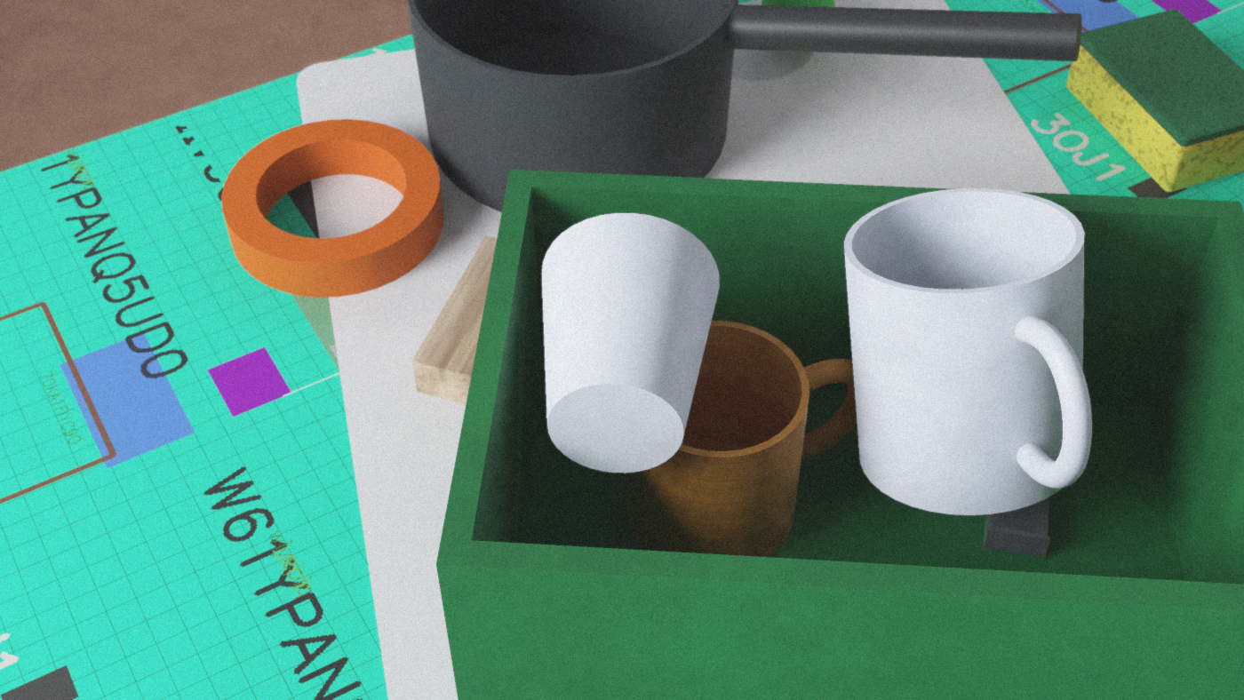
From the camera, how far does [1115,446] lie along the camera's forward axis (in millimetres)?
694

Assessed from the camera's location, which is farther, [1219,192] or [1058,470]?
[1219,192]

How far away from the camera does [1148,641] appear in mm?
514

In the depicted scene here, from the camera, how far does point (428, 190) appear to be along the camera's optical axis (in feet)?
2.567

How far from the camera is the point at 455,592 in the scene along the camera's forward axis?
52.2 centimetres

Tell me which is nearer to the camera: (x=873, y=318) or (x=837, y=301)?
(x=873, y=318)

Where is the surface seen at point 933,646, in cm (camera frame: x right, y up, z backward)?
(10.6, -10.1, -52.5)

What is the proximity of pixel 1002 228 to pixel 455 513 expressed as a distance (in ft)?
0.835

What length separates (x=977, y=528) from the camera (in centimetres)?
66.3

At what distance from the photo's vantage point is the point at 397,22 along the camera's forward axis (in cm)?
247.6

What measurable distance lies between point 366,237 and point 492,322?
0.638 feet

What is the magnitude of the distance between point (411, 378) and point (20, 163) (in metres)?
1.727

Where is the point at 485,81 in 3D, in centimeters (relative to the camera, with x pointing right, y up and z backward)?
(-6.6, 12.9, -74.2)

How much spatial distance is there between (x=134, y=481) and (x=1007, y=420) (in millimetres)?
379

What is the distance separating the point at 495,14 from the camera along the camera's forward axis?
0.879 m

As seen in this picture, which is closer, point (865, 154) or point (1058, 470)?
point (1058, 470)

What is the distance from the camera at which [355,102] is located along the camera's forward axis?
0.870 metres

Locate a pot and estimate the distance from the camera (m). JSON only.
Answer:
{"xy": [657, 97], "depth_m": 0.751}
